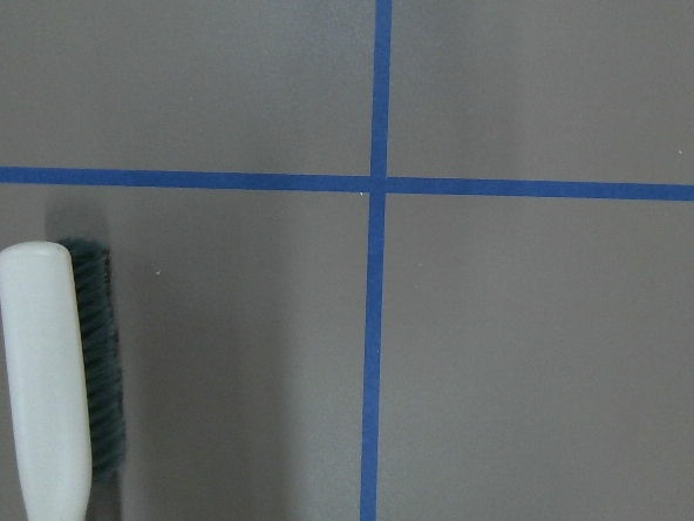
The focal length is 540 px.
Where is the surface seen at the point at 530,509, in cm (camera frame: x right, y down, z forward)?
(11.3, 15.4, 33.4)

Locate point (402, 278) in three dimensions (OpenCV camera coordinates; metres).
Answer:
(0.034, 0.011, 0.330)

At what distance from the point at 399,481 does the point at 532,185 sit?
0.651 ft

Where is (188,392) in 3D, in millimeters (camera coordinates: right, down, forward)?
(-97, 81, 336)

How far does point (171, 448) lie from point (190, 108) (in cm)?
20.8

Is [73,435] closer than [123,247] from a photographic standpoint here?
Yes

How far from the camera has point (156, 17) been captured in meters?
0.326

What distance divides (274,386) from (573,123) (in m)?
0.242

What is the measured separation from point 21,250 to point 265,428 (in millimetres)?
168

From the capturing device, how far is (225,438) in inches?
13.24

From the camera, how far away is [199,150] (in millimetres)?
329

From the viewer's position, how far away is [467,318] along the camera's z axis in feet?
1.085

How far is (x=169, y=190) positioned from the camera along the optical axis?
33.1 centimetres

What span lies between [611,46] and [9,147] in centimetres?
36.9

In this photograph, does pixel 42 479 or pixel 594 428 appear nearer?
pixel 42 479

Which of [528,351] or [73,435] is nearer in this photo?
[73,435]

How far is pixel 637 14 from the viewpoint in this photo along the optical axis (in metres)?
0.321

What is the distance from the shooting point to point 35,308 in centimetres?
27.7

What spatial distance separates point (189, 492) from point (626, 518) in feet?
0.888

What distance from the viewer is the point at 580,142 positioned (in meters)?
0.325

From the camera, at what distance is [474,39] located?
1.061 feet
